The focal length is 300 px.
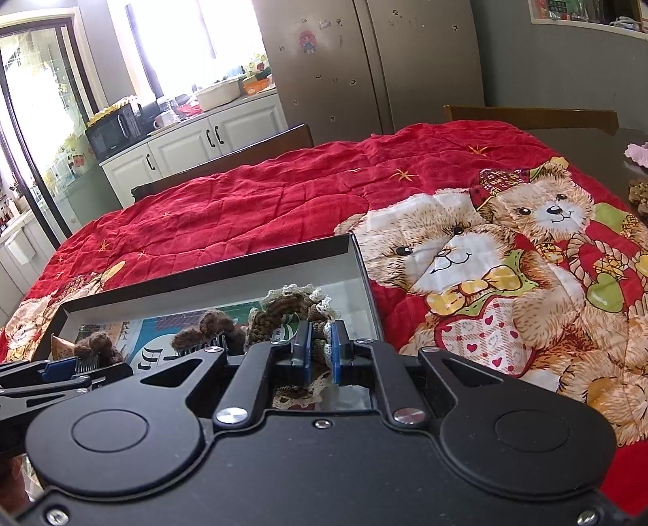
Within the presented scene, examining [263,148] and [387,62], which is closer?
[263,148]

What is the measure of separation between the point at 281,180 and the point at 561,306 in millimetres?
364

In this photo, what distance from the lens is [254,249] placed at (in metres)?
0.290

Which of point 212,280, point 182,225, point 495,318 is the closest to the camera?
point 495,318

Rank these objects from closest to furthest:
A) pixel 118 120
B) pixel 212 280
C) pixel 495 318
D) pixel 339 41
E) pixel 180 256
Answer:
pixel 495 318
pixel 212 280
pixel 180 256
pixel 339 41
pixel 118 120

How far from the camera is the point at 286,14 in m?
0.903

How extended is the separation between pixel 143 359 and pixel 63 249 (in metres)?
0.501

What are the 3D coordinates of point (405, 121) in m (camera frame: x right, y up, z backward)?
(0.358, 0.574, -1.176)

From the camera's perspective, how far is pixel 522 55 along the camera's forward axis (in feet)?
2.525

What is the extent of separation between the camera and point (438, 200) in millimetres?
270

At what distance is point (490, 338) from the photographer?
15.1 cm

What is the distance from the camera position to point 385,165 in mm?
362

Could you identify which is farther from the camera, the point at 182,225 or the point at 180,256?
the point at 182,225

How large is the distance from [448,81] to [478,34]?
0.331 metres

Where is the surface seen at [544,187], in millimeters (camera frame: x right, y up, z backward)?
(236, 71, -252)

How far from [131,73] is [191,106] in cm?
66.5

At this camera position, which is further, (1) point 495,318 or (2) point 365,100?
(2) point 365,100

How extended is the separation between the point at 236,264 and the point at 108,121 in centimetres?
198.5

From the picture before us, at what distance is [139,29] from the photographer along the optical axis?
1.419 metres

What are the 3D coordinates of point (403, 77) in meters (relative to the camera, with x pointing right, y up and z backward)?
(0.338, 0.738, -1.064)

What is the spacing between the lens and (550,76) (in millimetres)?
677

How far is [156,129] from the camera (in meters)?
1.606

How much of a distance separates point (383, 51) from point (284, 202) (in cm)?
104.2
